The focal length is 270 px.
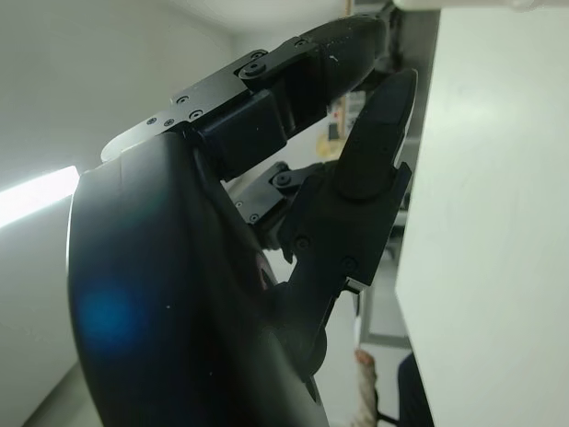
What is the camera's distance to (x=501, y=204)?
0.342 meters

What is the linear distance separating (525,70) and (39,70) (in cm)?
247.8

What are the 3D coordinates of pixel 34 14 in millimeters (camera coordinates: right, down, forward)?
(-1601, -1275, 1617)

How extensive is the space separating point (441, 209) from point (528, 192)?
243 mm

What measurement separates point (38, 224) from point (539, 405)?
7.992 feet

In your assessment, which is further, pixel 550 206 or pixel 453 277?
pixel 453 277

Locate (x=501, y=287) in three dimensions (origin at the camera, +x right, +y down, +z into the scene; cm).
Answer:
(26.8, 9.2, 34.3)

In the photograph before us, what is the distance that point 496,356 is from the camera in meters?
0.348

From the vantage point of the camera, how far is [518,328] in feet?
1.010

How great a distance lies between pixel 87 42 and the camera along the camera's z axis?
6.343ft

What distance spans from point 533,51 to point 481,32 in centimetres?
13.3

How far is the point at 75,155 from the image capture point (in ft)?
6.572

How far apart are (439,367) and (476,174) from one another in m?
0.386

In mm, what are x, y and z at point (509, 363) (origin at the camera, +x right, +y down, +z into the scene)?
(262, 174, 321)

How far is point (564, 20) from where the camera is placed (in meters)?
0.226

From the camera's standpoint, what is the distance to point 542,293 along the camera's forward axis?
10.70 inches

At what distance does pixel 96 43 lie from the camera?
197.7 cm

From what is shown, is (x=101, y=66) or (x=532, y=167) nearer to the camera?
(x=532, y=167)

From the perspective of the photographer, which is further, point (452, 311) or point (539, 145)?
point (452, 311)

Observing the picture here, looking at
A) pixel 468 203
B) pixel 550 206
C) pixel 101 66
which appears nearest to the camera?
pixel 550 206

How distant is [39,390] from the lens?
75.99 inches

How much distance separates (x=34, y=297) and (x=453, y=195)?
2496 millimetres

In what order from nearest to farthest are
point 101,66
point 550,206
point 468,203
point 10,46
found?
point 550,206
point 468,203
point 10,46
point 101,66
